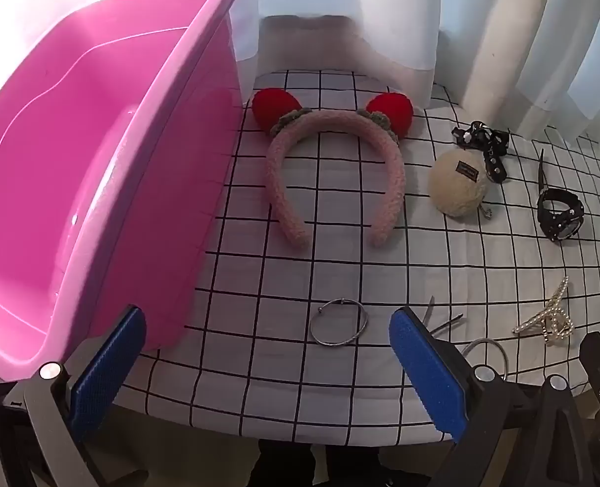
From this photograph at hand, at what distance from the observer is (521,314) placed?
26.8 cm

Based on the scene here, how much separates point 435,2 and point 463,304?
303 millimetres

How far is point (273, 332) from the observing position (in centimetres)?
27.4

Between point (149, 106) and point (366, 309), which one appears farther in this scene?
point (366, 309)

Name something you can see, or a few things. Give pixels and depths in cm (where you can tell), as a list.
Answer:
- black studded strap (486, 147): 30.8 cm
- empty pink bin (70, 169): 29.7 cm
- small ring (338, 321)
- cream fuzzy ball (459, 184): 27.5 cm
- black watch (560, 211)
- pearl clip (550, 320)

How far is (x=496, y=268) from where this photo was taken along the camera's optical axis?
11.26 inches

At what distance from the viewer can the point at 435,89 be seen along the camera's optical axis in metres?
0.371

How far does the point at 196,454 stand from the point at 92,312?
0.994 m

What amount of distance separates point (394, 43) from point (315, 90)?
0.131 metres

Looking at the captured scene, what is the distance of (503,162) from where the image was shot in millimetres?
330

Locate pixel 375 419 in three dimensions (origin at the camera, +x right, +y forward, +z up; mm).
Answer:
(71, 237, -160)

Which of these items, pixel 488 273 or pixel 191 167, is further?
pixel 488 273

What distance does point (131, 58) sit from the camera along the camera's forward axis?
28.6 centimetres

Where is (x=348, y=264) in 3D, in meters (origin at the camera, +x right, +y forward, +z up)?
(0.048, 0.294, -0.020)

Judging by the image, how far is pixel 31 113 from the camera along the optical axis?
8.49 inches

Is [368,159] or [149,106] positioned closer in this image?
[149,106]

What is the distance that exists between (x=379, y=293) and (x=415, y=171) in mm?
146

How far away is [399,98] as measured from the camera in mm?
319
